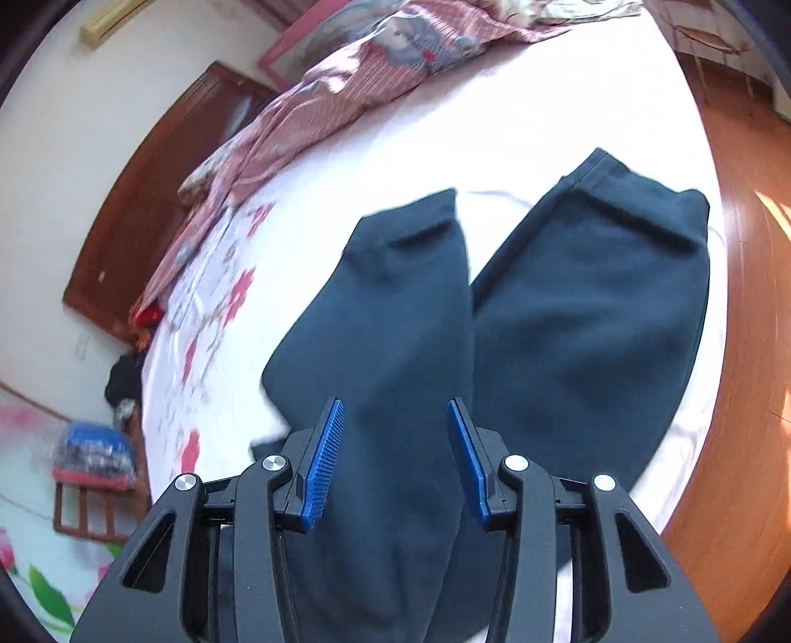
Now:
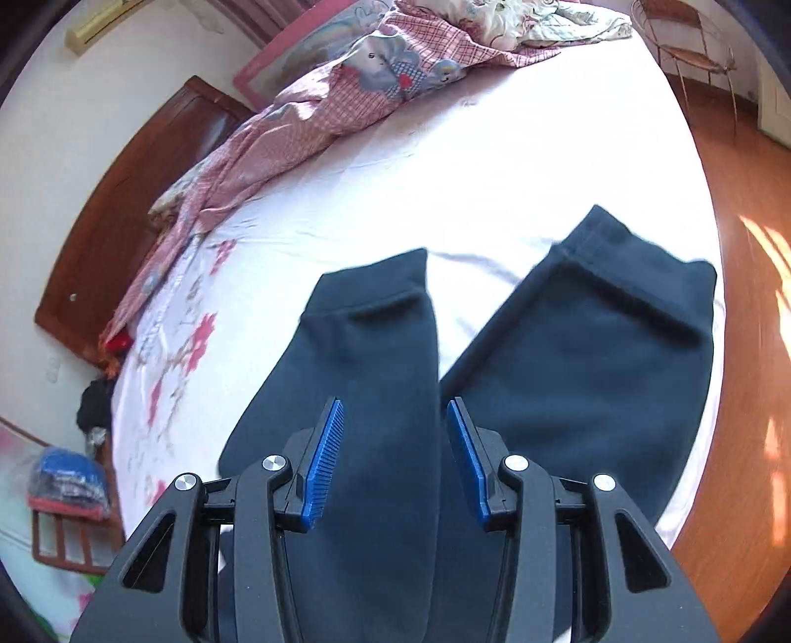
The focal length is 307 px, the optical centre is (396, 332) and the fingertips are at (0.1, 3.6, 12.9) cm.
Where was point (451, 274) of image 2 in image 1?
[477, 204]
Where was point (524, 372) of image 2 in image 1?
[541, 273]
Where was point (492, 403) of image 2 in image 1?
[515, 299]
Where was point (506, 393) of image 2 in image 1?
[527, 291]
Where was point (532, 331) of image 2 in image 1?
[546, 242]
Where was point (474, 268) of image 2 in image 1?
[498, 199]
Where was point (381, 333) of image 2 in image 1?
[417, 251]
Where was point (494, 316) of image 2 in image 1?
[514, 231]
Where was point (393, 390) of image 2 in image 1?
[427, 297]
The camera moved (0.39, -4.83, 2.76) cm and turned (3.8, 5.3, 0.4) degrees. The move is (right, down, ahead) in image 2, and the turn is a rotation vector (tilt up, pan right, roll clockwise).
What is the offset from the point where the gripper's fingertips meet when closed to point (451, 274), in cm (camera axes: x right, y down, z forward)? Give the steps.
Match in image 1: (477, 204)
Lens distortion: too large to triangulate
Depth ~ 22.8 cm
Right of the camera = (x - centre x) * depth / focal length = (451 - 396) * 22.8 / 307 = 4.1 cm
Down from the camera = (y - centre y) * depth / focal length = (274 - 332) * 22.8 / 307 = -4.3 cm
Offset = (right, down, depth) - fingertips = (4.1, -4.3, 22.8) - (0.1, 3.6, 12.9) = (4.0, -7.9, 9.9) cm
If I closed now, would that point be between the fingertips? no
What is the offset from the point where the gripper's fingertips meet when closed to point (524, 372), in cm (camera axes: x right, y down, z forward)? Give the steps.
Match in image 1: (541, 273)
Lens distortion: too large to triangulate
Depth ~ 16.0 cm
Right of the camera ~ 7.2 cm
Down from the camera ~ 2.2 cm
Offset = (right, down, depth) - fingertips = (7.2, 2.2, 16.0) - (0.1, 3.6, 12.9) = (7.1, -1.4, 3.1) cm
If I closed now, would that point be between the fingertips? no
